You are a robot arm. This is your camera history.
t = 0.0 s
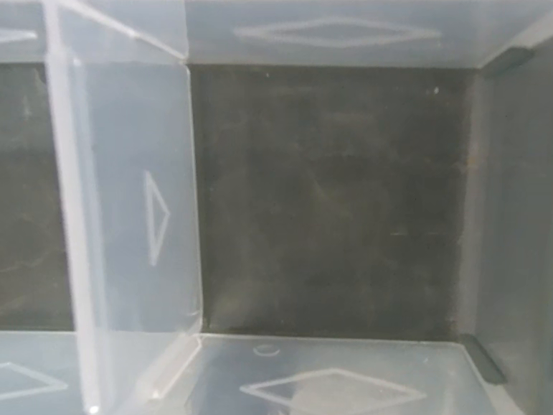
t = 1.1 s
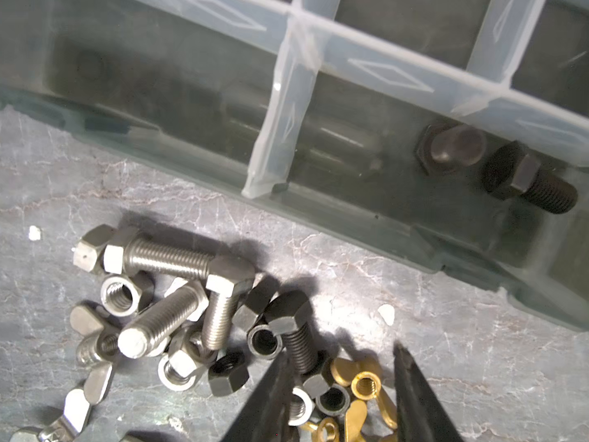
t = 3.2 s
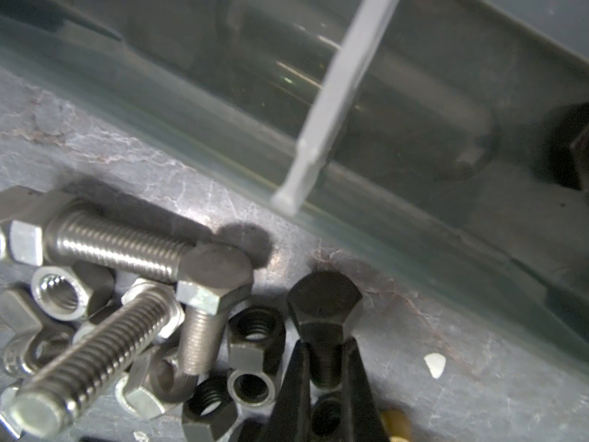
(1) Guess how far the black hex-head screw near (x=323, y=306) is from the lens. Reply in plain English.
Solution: The distance from the camera to the black hex-head screw near (x=323, y=306) is 8.8 centimeters.
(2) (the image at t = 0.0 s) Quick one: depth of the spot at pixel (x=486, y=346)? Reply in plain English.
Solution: Measured from the camera, the spot at pixel (x=486, y=346) is 10.7 centimeters away.
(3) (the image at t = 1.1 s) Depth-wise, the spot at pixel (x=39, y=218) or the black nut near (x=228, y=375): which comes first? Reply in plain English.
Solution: Comparing the spot at pixel (x=39, y=218) and the black nut near (x=228, y=375), the smaller distance from the camera belongs to the black nut near (x=228, y=375).
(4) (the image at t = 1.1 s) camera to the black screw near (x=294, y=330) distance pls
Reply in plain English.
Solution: The estimated depth of the black screw near (x=294, y=330) from the camera is 15.7 centimeters.
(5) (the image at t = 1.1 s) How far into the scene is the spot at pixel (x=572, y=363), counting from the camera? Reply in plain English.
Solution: The distance between the lens and the spot at pixel (x=572, y=363) is 14.2 centimeters.
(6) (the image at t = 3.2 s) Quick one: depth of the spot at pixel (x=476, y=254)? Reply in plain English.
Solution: The depth at the spot at pixel (x=476, y=254) is 8.3 centimeters.
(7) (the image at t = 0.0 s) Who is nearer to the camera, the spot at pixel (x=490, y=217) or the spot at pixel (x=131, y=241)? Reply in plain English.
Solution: Out of the spot at pixel (x=490, y=217) and the spot at pixel (x=131, y=241), closest to the camera is the spot at pixel (x=131, y=241).
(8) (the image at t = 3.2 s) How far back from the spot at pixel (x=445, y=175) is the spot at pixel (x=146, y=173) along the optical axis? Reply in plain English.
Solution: The depth of the spot at pixel (x=146, y=173) exceeds that of the spot at pixel (x=445, y=175) by 2.4 centimeters.
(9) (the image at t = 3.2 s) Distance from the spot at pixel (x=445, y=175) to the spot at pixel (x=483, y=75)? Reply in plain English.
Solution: Between the spot at pixel (x=483, y=75) and the spot at pixel (x=445, y=175), the distance is 3.0 centimeters.
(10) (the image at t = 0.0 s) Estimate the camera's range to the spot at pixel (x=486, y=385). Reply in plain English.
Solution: The distance between the lens and the spot at pixel (x=486, y=385) is 9.5 centimeters.
